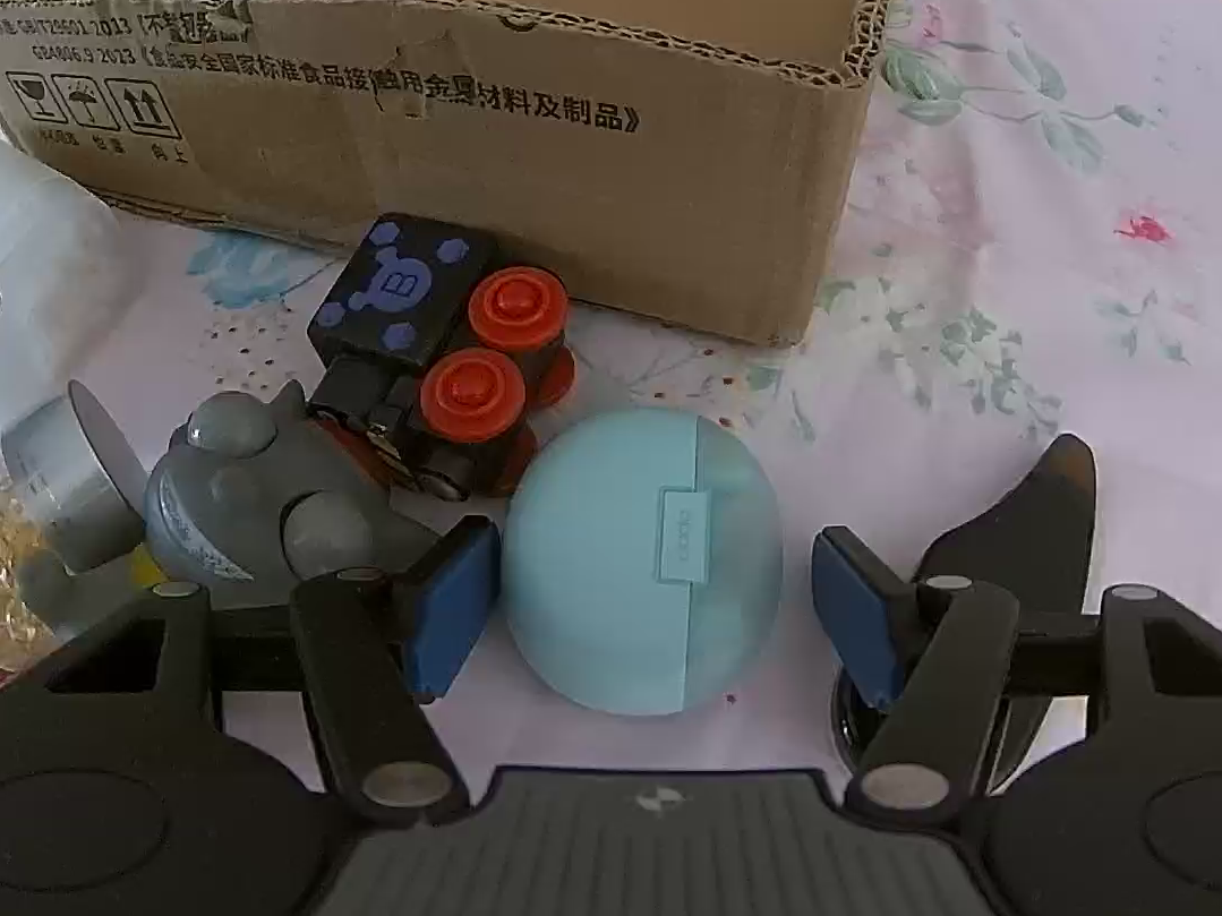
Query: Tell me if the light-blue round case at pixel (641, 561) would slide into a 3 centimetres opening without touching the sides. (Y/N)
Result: N
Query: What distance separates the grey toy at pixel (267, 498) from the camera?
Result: Maybe 128 millimetres.
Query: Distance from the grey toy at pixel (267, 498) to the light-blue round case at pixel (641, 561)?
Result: About 63 millimetres.
